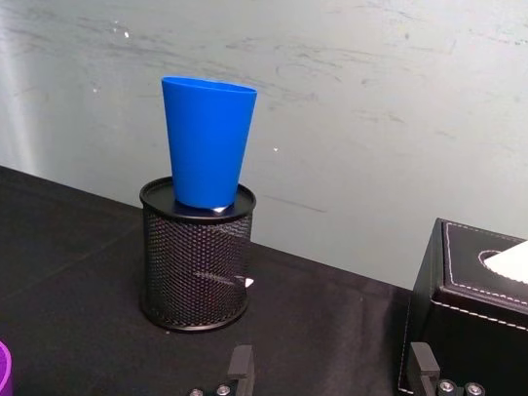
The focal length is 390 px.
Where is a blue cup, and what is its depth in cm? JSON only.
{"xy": [207, 112], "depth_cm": 23.6}
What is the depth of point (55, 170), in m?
0.886
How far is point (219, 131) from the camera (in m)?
0.244
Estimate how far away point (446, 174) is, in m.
0.596
